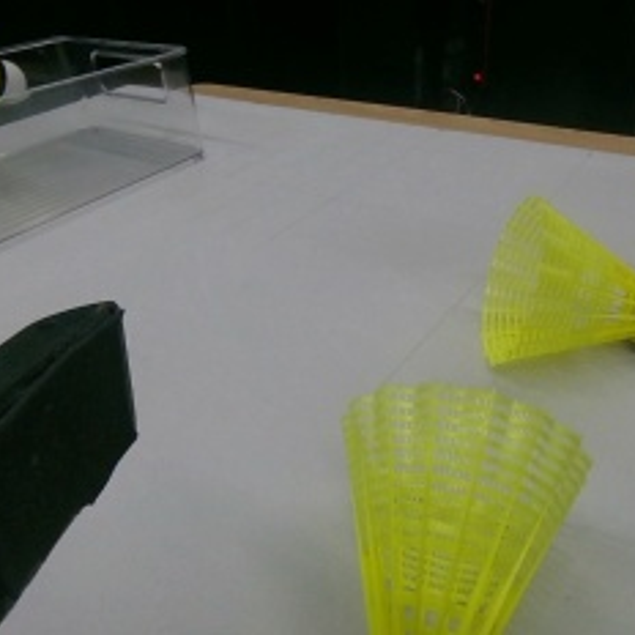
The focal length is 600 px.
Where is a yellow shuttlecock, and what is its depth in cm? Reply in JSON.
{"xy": [466, 463], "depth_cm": 13.0}
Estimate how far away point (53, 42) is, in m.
0.462
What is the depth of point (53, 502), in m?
0.066
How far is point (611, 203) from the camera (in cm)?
34.6
